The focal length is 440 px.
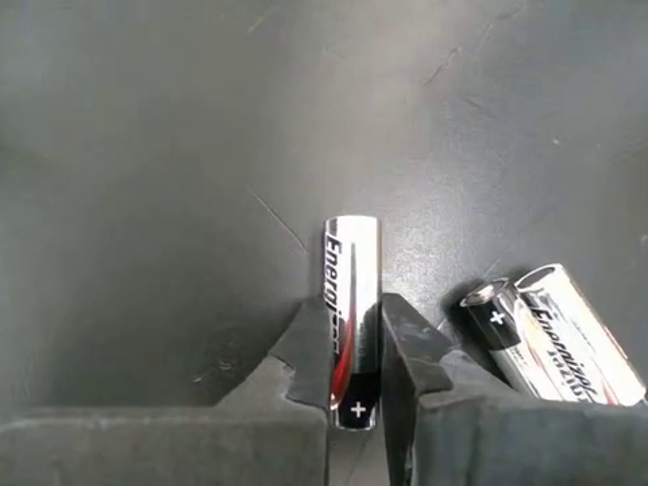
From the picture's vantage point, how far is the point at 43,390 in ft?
0.33

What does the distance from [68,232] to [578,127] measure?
144mm

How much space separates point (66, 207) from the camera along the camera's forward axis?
0.344 ft

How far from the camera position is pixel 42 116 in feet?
0.35

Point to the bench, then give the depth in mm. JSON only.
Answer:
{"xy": [127, 161], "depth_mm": 109}

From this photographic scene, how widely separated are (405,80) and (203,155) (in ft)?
0.20

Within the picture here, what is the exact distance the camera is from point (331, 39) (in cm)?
12.2

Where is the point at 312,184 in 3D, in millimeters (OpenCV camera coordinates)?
(-3, -16, 116)

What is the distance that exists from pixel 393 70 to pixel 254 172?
4.9 cm

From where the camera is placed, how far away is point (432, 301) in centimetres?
11.8

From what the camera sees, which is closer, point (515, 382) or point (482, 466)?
point (482, 466)

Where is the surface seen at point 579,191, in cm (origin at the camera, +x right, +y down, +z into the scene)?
(7.3, -1.5, 13.0)

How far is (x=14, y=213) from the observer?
10.3cm

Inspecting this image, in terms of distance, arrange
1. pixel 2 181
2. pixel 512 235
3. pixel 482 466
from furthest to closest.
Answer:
pixel 512 235 > pixel 2 181 > pixel 482 466

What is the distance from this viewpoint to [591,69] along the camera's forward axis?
135 mm

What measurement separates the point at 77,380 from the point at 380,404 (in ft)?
0.24

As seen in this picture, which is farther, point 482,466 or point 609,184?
point 609,184

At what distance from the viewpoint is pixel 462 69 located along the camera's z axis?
12.8cm
